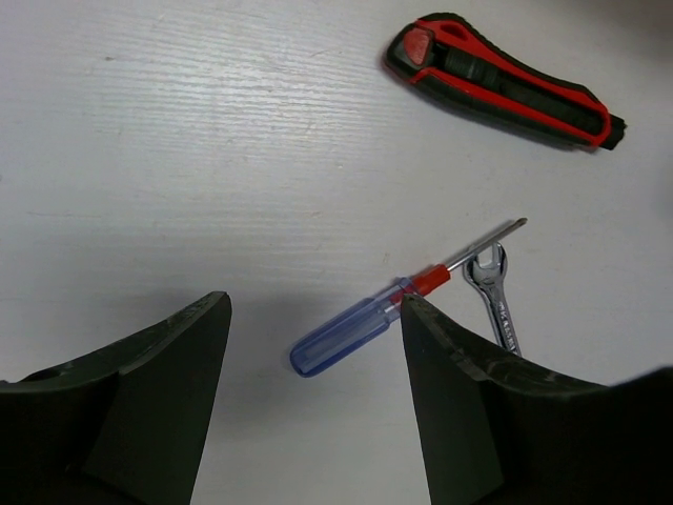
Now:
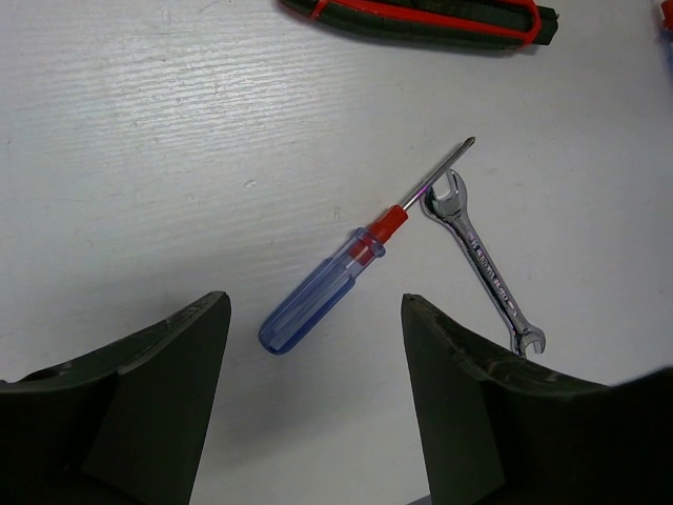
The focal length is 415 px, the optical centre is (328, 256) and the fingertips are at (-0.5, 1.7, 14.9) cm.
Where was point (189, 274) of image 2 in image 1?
[243, 284]
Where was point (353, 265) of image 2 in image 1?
[391, 311]
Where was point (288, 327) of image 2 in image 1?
[319, 354]
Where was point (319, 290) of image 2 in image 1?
[354, 326]
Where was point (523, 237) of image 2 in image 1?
[548, 318]
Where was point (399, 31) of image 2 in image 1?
[483, 111]
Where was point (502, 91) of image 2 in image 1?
[561, 182]
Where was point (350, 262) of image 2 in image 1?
[389, 307]
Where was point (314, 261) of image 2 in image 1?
[356, 298]
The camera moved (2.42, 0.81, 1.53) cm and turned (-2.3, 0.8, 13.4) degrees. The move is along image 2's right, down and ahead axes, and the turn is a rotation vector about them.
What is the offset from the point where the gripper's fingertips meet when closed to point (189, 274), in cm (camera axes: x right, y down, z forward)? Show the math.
Match in image 1: (243, 284)
Lens distortion: small
Without the rotation = (243, 284) rotated by (2.3, -0.8, -13.4) degrees = (244, 287)
Disparity in x = 244 - 189 = 55 px
Pixels from centre = 244 - 328 = -84 px
Depth = (focal length · move right - pixels from centre · move ahead) / disparity = (415 · 2.42 - (-84) · 1.53) / 55 = (1004.3 - (-128.52)) / 55 = 1132.82 / 55 = 20.6 cm
Right of the camera = (x - centre x) · depth / focal length = (189 - 328) · 20.6 / 415 = -6.9 cm
Down from the camera = (y - centre y) · depth / focal length = (274 - 256) · 20.6 / 415 = 0.9 cm
From the fingertips = (right, down, depth) - fingertips = (-6.9, 0.9, 20.6) - (-0.5, 1.7, 14.9) = (-6.4, -0.8, 5.7) cm
Between the fingers? no
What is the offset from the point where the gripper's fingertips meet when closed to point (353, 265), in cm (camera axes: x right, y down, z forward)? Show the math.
Match in image 1: (391, 311)
Lens distortion: small
Without the rotation = (391, 311) rotated by (2.3, -0.8, -13.4) degrees = (394, 279)
Disparity in x = 394 - 353 = 41 px
Pixels from centre = 394 - 328 = 66 px
Depth = (focal length · move right - pixels from centre · move ahead) / disparity = (415 · 2.42 - 66 · 1.53) / 41 = (1004.3 - 100.98) / 41 = 903.32 / 41 = 22.0 cm
Right of the camera = (x - centre x) · depth / focal length = (353 - 328) · 22.0 / 415 = 1.3 cm
Down from the camera = (y - centre y) · depth / focal length = (265 - 256) · 22.0 / 415 = 0.5 cm
From the fingertips = (right, down, depth) - fingertips = (1.3, 0.5, 22.0) - (-0.5, 1.7, 14.9) = (1.8, -1.2, 7.1) cm
Between the fingers? no
